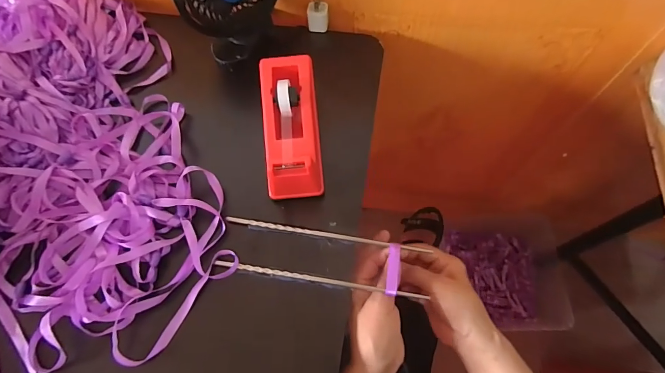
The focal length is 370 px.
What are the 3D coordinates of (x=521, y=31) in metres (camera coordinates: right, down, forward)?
(0.260, -0.214, 0.515)

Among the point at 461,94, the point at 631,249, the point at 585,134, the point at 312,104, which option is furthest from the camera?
the point at 631,249

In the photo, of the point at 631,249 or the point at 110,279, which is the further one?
the point at 631,249

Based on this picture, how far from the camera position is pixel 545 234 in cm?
103.2

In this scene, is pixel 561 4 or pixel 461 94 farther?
pixel 461 94

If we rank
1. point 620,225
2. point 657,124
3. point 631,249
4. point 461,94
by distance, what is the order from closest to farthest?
point 657,124 < point 461,94 < point 620,225 < point 631,249

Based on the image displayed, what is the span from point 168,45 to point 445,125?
1.642 feet

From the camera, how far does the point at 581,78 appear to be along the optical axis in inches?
22.73

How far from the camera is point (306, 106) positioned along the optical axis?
0.399 metres

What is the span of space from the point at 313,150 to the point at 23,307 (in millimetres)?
336

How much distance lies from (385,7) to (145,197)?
39.3 cm

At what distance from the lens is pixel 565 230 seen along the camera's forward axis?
0.975 m

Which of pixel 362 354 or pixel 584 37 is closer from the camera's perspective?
pixel 362 354

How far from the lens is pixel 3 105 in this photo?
425 mm

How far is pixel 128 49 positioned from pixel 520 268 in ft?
3.629

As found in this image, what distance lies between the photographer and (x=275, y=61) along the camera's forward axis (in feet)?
1.381

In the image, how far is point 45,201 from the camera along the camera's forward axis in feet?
1.326

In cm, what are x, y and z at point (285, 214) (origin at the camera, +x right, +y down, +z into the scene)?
(-5.2, 3.1, 41.6)

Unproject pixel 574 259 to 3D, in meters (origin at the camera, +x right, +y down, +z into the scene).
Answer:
(0.645, 0.196, 0.993)

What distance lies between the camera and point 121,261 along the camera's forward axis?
384mm

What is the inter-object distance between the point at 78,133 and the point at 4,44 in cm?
13.7

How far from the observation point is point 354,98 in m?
0.489

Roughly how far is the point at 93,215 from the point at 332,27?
0.393 m
